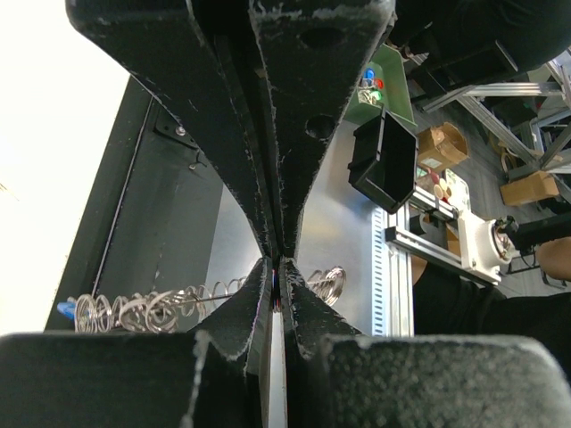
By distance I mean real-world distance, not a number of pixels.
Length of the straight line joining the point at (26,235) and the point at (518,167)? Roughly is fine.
approx. 470 cm

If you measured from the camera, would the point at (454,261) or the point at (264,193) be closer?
the point at (264,193)

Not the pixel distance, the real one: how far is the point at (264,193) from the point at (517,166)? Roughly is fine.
approx. 489 cm

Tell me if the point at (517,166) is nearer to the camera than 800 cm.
yes

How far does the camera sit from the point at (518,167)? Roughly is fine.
approx. 415 cm

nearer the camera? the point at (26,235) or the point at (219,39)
the point at (219,39)

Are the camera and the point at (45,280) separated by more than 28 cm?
yes

